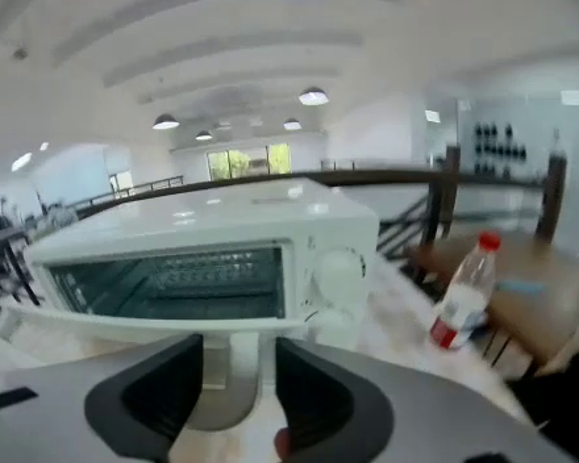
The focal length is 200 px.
Input: Estimate depth: pixel [380, 158].
Output: 13.3 feet
Input: Which one is deeper in the image, pixel [154, 278] or pixel [255, 228]?
Output: pixel [154, 278]
Input: distance from camera to pixel [404, 146]?
Output: 11.0 feet
Input: camera to pixel [298, 75] distance pls
Output: 14.5 feet
Input: Is pixel [407, 145] or is pixel [251, 129] the farther one from the camera?
Output: pixel [251, 129]
